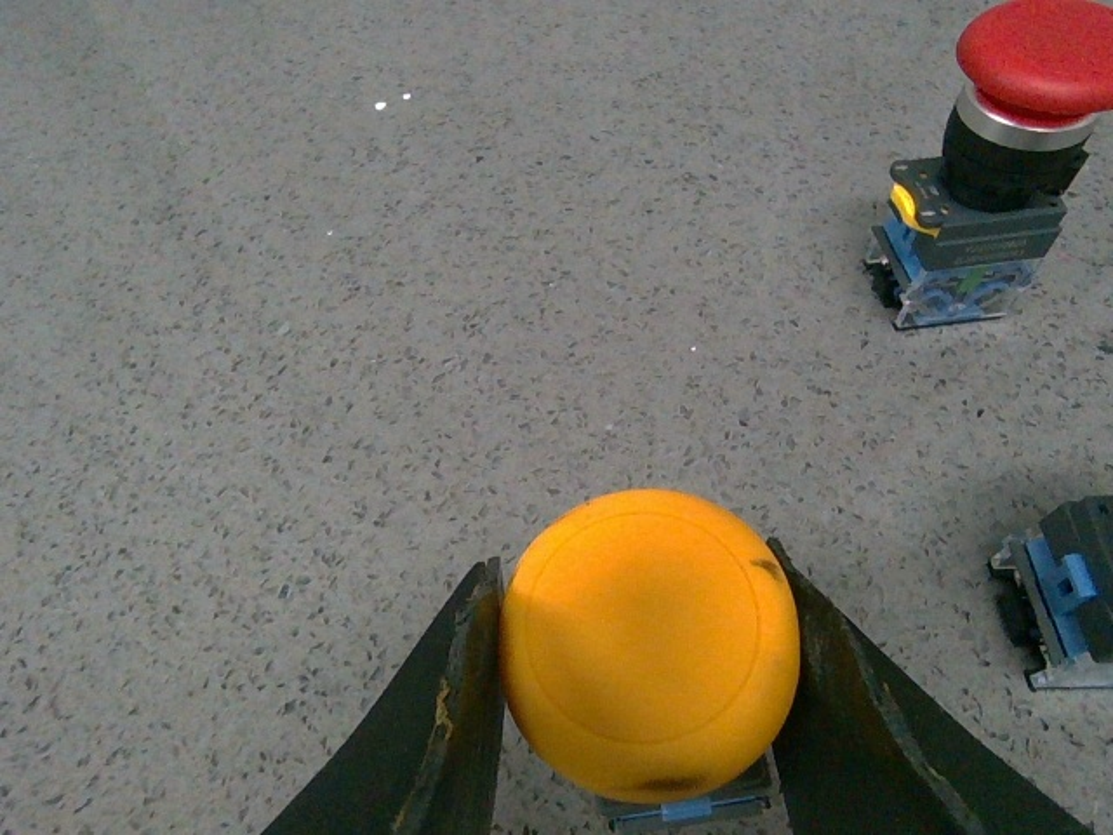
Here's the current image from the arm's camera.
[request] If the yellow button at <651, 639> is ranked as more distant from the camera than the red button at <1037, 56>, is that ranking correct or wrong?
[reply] wrong
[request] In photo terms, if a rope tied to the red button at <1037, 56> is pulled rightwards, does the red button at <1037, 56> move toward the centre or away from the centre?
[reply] away from the centre
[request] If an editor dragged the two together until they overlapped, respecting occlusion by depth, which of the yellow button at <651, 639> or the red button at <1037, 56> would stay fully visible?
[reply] the yellow button
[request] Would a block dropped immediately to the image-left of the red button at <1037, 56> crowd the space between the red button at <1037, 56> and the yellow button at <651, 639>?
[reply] yes
